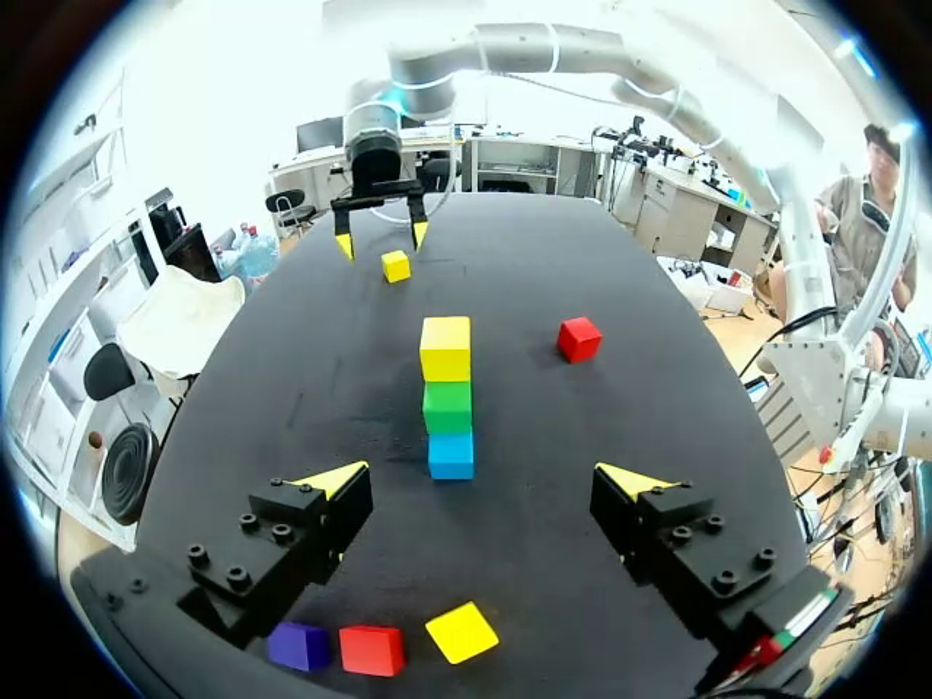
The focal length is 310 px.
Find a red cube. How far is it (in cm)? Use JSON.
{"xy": [577, 341], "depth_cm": 27.9}
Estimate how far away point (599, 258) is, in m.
0.459
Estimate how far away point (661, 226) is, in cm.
161.6
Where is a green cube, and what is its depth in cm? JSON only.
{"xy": [447, 401], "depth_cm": 19.5}
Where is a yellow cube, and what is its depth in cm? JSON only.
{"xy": [444, 335], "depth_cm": 19.4}
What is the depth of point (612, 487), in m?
0.087
